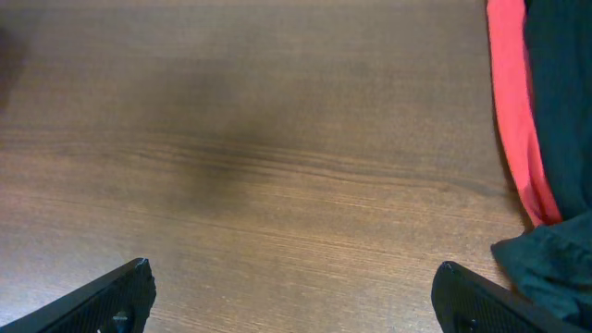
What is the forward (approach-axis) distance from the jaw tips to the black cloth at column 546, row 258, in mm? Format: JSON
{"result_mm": 144}

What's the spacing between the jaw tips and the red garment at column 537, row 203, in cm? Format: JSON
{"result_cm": 31.3}

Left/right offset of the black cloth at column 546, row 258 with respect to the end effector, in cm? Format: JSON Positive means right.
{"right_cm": 23.3}

